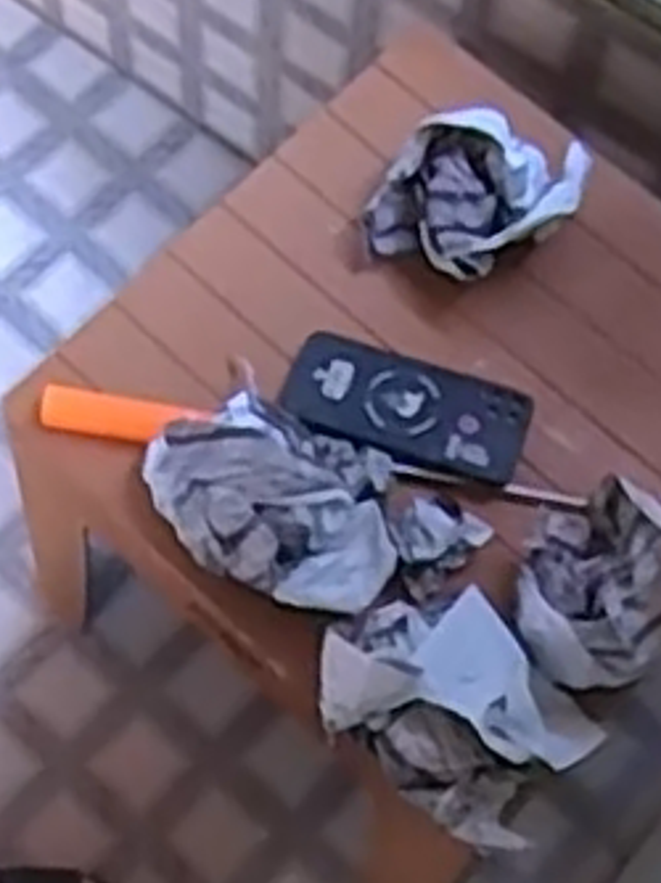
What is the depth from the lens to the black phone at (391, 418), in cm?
107.6
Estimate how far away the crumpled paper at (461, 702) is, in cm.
96.1
